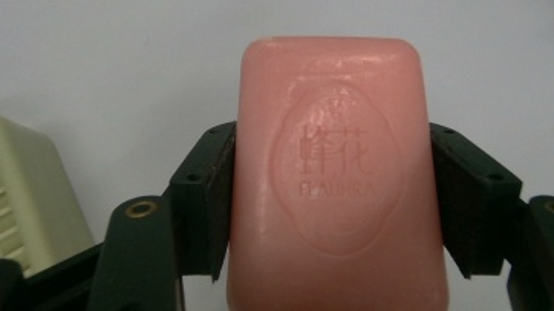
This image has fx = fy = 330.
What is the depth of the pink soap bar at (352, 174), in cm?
7.8
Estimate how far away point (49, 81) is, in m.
0.180
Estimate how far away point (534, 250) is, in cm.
6.0
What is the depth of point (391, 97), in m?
0.079
